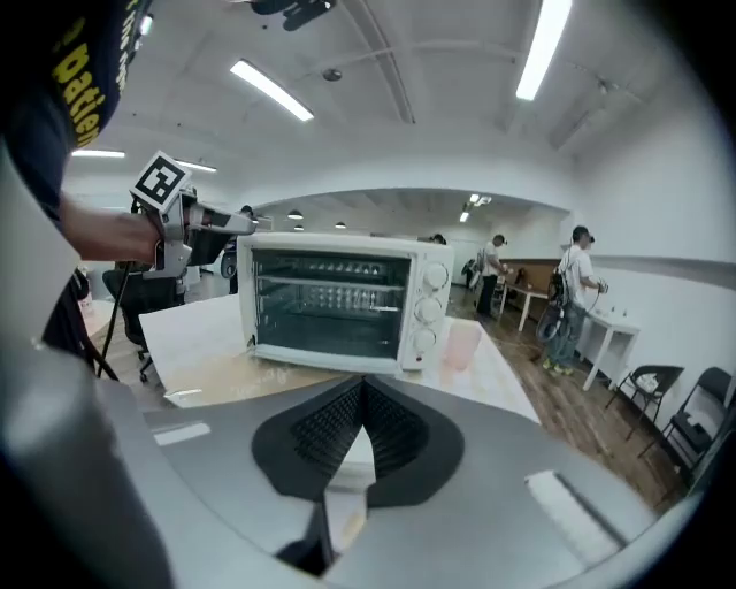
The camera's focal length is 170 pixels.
Estimate how far from the lens the surface at <430, 295> is. (in centimeters) Tell me briefly.
Answer:
It's roughly 31 centimeters from the lens.
Identify the one closer to the camera: the surface at <270, 200> or the surface at <340, 159>. Tell me briefly.
Answer:
Pretty sure it's the surface at <340, 159>.
Which of the two, the surface at <375, 171> or the surface at <478, 330>, is further from the camera? Tell me briefly.
Answer:
It would be the surface at <375, 171>.
In terms of distance to the camera, which is greater: the surface at <285, 314> or the surface at <428, 175>? Tell me briefly.
Answer:
That would be the surface at <428, 175>.
Between the surface at <478, 330> and the surface at <375, 171>, how far is it in centimeters? Tell me briefly.
Answer:
Somewhere around 316 centimeters.
If I drew a straight line from the surface at <270, 200> to the surface at <340, 159>, how long would it be in centimeters? Tell me briefly.
Answer:
It comes to 206 centimeters.
Next, the distance between the surface at <430, 295> and the surface at <428, 175>. (in centimeters) Tell me briefly.
Answer:
Roughly 290 centimeters in a straight line.
